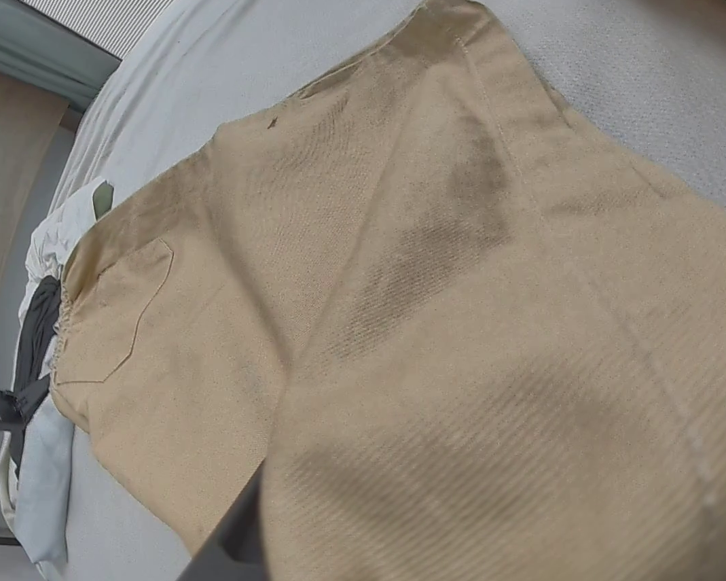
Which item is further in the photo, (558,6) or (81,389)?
(81,389)

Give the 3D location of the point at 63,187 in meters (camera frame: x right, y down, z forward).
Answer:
(-0.840, -0.271, 0.750)

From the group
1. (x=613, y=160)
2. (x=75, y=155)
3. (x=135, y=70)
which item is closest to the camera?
(x=613, y=160)

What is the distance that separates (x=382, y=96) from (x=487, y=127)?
0.07 meters

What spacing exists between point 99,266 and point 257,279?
0.26m

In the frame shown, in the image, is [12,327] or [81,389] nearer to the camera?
[81,389]

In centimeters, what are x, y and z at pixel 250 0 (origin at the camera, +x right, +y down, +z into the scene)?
(-12.7, -34.4, 32.1)

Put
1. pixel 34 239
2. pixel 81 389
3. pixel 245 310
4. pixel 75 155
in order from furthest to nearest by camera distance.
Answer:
pixel 75 155 > pixel 34 239 > pixel 81 389 > pixel 245 310

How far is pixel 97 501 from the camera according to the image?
264mm

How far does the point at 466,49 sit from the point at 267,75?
6.86 inches

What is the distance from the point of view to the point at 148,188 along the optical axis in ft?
0.85

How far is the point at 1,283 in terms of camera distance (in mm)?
685

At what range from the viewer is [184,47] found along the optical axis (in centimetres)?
41.8

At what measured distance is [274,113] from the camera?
8.30 inches

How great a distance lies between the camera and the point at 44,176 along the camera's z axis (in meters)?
0.87

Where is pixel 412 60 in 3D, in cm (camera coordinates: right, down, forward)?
(3.0, -12.3, 16.6)

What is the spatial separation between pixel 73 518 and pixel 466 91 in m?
0.55

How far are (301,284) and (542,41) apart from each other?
0.506ft

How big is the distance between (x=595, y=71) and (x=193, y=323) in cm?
25.0

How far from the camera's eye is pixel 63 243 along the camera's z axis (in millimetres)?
440

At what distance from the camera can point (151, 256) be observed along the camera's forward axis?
26.9 cm

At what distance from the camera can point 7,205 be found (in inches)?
28.35
